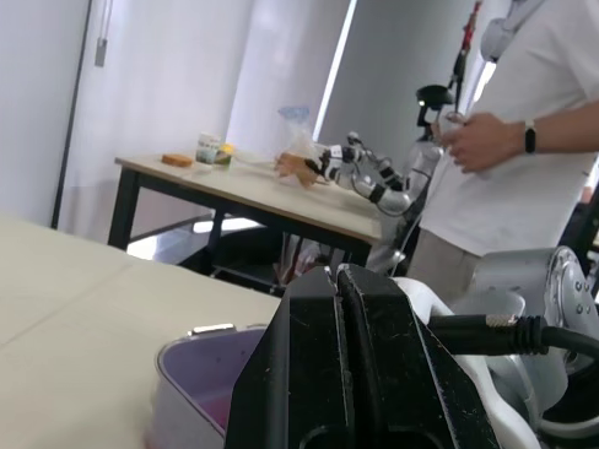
1. Which one is deeper in the image, point [528, 48] or point [554, 318]?
(A) point [528, 48] (B) point [554, 318]
(A) point [528, 48]
2. Which one is deeper in the image, point [95, 28] or the person seen at [548, 87]?
(A) point [95, 28] (B) the person seen at [548, 87]
(A) point [95, 28]
3. Which one is deeper in the image, point [426, 371] or point [576, 0]?
(A) point [576, 0] (B) point [426, 371]
(A) point [576, 0]
4. How far off is point [533, 218] from whoever took this picture?
(A) 1.732 m (B) 0.272 m (C) 0.504 m (D) 0.935 m
(D) 0.935 m
5. From where this photo was taken, how far away is point [514, 167]?
(A) 0.161 m (B) 0.521 m (C) 0.937 m (D) 0.289 m
(C) 0.937 m
6. I need the actual distance from point [426, 371] to the person seen at [548, 87], not the on-screen one.
(A) 0.998 m (B) 0.477 m
(A) 0.998 m
